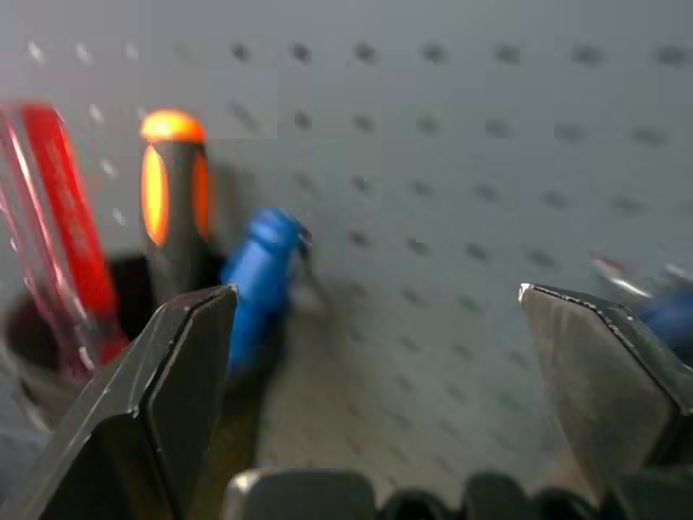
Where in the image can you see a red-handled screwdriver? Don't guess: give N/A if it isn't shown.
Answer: (65, 217)
